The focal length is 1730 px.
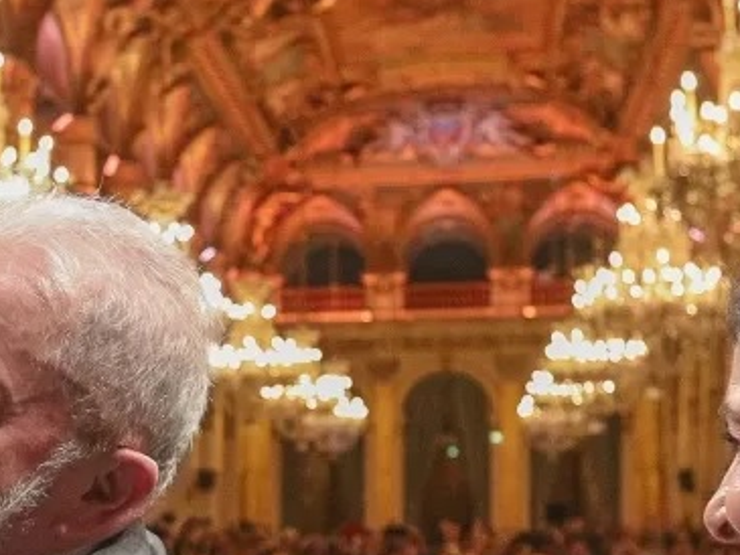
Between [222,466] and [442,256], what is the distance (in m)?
7.41

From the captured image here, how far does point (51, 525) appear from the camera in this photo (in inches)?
79.9

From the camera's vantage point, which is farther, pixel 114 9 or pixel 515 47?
pixel 515 47

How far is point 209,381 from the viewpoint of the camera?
230 cm

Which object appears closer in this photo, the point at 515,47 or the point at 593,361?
the point at 593,361

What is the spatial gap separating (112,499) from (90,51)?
1814cm

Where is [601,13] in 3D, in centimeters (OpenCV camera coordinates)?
(341, -394, 2661)

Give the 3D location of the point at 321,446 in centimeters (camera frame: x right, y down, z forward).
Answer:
(-101, 354, 3624)

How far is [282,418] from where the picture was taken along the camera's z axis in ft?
96.1

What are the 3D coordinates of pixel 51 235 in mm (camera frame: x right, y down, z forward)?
(-387, -52, 2088)

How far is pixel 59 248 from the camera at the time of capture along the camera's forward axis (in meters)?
2.07

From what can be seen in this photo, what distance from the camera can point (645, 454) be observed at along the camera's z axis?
119 ft

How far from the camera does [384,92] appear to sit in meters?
34.0

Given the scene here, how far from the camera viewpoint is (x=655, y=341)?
17.3 m

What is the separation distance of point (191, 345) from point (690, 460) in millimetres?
28344

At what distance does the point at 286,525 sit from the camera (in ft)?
125

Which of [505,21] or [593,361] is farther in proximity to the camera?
[505,21]

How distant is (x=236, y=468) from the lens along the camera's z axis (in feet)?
119

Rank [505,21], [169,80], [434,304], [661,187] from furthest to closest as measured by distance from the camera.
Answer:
[434,304], [505,21], [169,80], [661,187]

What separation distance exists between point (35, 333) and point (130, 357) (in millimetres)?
122

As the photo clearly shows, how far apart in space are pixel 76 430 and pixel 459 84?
3192cm

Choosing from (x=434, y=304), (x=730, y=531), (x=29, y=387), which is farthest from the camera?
(x=434, y=304)

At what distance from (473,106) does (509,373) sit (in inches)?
234
